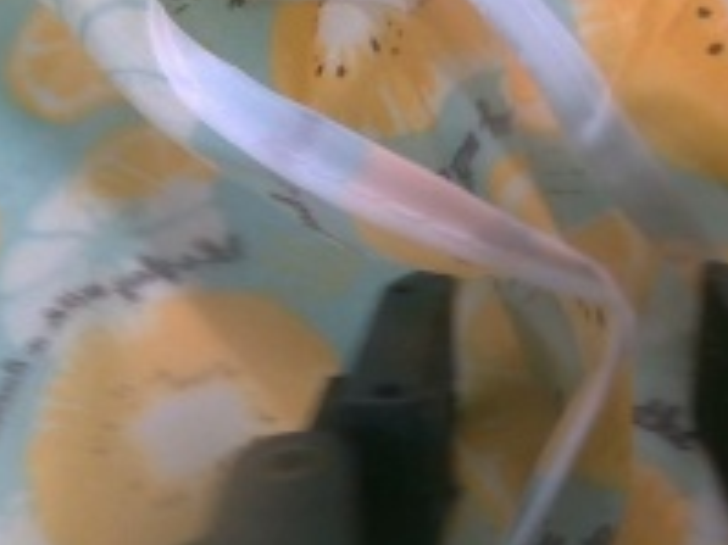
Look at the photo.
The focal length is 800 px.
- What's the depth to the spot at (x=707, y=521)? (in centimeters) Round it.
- 8 centimeters
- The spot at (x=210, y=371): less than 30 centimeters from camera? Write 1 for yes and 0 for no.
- 1
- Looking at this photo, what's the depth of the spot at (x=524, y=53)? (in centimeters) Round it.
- 11 centimeters
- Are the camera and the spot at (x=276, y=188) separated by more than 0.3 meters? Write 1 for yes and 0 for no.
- 0
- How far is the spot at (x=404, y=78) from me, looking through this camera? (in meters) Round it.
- 0.13 meters
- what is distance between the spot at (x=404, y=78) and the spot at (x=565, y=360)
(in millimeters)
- 61 millimeters
